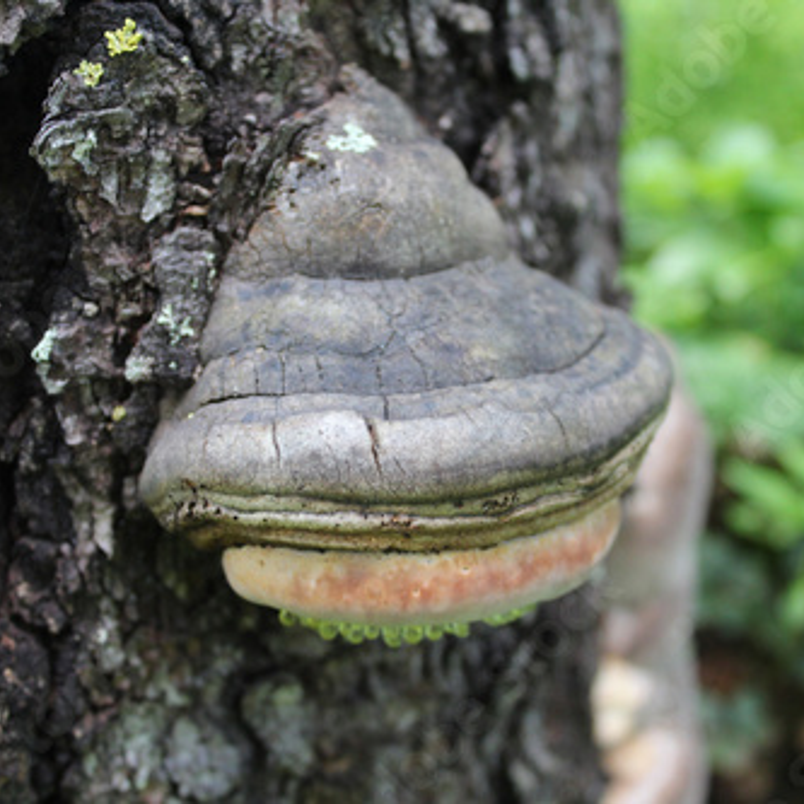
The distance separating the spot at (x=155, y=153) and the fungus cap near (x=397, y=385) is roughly 9.5 cm.
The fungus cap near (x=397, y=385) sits 30.4 cm from the camera.
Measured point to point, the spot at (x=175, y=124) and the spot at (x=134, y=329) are 5.6 cm apart.
